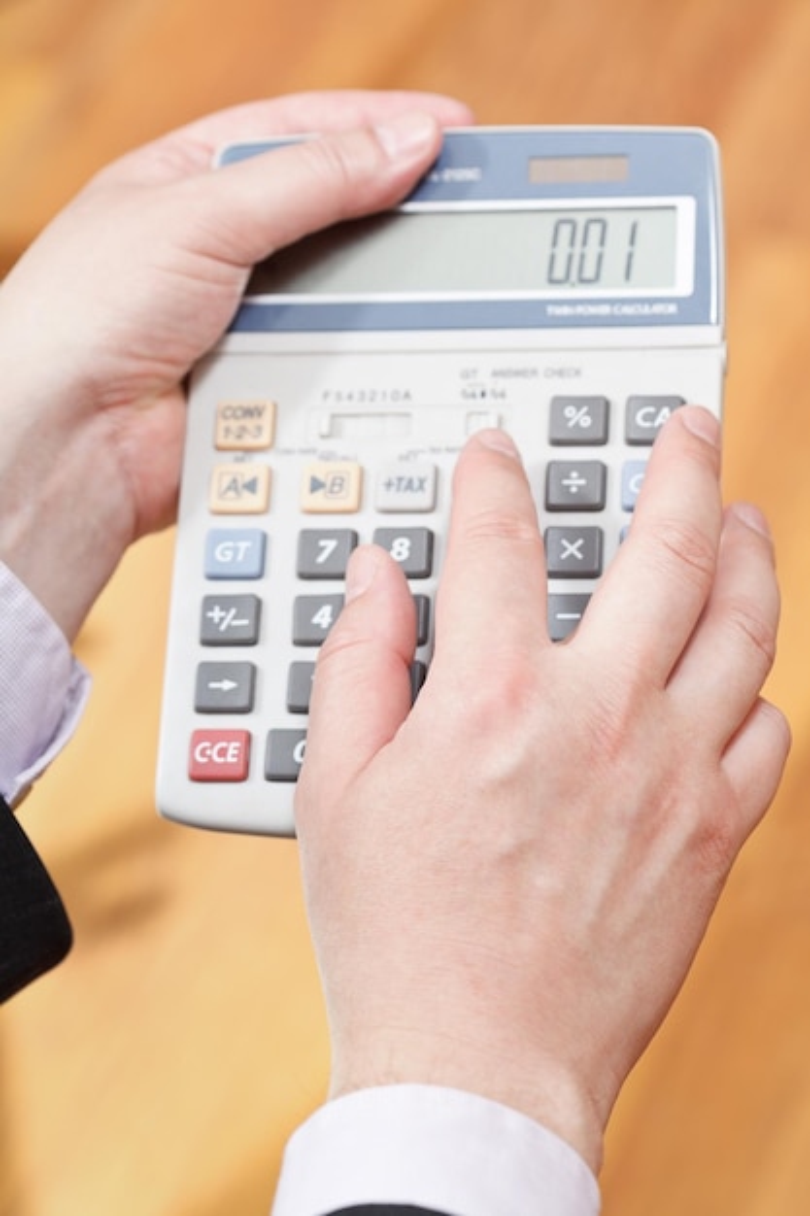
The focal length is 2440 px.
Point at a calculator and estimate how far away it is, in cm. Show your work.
Pixel: (397, 406)
Edges: (158, 803), (676, 133)
Apparent size = sqrt((676 - 158)^2 + (803 - 133)^2) = 847 px
Actual size: about 19.8 cm
Distance from the camera = focal length * actual size / apparent size = 2440 * 19.8 / 847 = 57.0 cm
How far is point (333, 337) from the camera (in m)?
0.579
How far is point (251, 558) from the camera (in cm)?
56.3
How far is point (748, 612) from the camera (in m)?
0.507
